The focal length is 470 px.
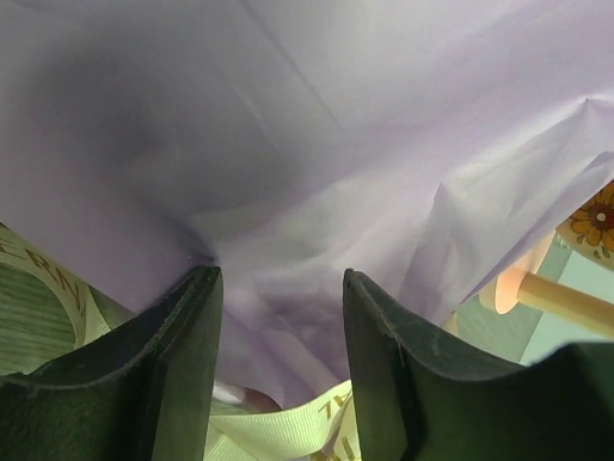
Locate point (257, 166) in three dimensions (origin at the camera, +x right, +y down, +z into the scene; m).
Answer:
(-0.015, -0.020, 0.143)

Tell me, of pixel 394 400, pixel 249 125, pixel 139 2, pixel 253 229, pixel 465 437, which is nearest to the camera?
pixel 465 437

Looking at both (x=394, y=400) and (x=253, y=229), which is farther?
(x=253, y=229)

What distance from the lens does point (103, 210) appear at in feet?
0.39

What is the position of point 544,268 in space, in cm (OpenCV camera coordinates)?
(35.2, 5.6, 70.7)

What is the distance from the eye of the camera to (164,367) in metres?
0.08

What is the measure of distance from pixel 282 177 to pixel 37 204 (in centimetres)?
7.1

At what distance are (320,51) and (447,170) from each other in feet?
0.25

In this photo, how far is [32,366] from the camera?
0.12 meters

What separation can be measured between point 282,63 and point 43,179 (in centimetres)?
6.9

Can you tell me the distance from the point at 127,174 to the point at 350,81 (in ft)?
0.24

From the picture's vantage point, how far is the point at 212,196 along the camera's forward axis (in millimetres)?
141

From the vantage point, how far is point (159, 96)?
0.12 m

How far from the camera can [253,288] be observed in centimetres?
16.7

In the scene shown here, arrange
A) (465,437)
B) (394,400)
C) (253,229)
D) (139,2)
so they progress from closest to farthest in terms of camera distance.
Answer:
(465,437) < (394,400) < (139,2) < (253,229)

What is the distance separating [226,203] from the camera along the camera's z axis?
0.14 meters

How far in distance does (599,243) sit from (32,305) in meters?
0.39

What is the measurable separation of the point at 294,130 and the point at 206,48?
3.8 cm

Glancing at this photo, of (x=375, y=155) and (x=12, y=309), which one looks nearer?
(x=12, y=309)

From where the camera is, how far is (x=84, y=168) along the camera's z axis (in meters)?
0.11

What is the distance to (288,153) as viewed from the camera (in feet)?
0.48

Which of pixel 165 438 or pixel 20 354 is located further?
pixel 20 354

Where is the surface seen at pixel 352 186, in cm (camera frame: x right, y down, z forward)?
(1.7, -1.6, 17.3)
